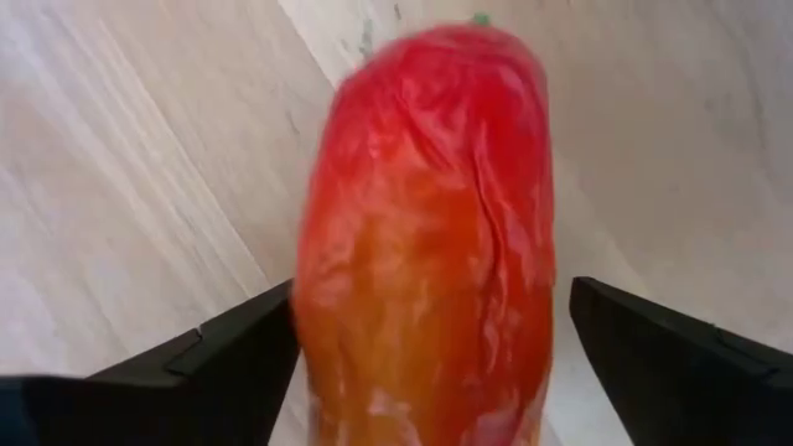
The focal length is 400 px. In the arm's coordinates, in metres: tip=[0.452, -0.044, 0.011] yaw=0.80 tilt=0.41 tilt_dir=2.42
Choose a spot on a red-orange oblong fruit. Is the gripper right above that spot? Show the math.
Red-orange oblong fruit: pixel (425, 278)
Going straight down, the gripper lands at: (437, 292)
Gap right in the image ≈ -0.005 m
Gap up in the image ≈ 0.006 m
Image right, in the arm's axes = (cos(yaw), sin(yaw)) = (cos(0.80), sin(0.80)) = (0.697, 0.717)
Image up, in the arm's axes = (-sin(yaw), cos(yaw)) = (-0.717, 0.697)
Move = gap right × image right + gap up × image up = -0.005 × (0.697, 0.717) + 0.006 × (-0.717, 0.697) = (-0.008, 0.001) m
Target = tip + move = (0.452, -0.044) + (-0.008, 0.001) = (0.444, -0.043) m
Distance to move = √((-0.008)² + 0.001²) = 0.008 m
Lined up (within 0.02 m)? 0.008 < 0.02, so yes
